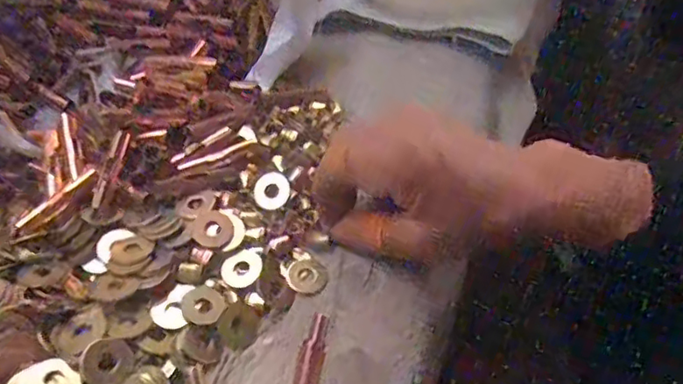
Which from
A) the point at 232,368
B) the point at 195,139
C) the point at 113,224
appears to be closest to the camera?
the point at 232,368

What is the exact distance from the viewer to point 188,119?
348mm

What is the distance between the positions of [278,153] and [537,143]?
19.5cm

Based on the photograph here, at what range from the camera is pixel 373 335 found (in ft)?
0.954

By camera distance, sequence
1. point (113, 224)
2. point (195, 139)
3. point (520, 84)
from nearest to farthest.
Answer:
point (113, 224), point (195, 139), point (520, 84)

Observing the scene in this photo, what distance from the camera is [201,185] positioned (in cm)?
33.0

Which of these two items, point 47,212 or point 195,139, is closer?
point 47,212

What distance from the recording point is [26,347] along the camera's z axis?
258 mm

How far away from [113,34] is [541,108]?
29.0 cm

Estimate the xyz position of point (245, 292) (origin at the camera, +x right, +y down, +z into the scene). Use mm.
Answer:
(-48, 50, 299)

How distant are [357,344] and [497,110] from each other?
0.218m

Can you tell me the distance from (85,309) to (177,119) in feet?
0.397

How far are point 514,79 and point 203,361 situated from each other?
26.9cm

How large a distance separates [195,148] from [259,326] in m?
0.112

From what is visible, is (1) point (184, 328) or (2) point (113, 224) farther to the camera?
(2) point (113, 224)

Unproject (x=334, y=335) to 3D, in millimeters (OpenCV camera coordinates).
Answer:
(-3, 69, 288)

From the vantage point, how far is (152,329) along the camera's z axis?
0.277 m

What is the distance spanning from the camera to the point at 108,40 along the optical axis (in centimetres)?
39.0

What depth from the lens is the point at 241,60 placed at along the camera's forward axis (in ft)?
1.258

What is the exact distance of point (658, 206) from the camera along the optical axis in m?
0.328

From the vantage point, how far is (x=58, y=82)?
1.257 ft

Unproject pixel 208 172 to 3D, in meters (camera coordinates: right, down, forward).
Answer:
(-0.074, -0.011, 0.334)

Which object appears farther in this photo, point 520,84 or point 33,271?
point 520,84
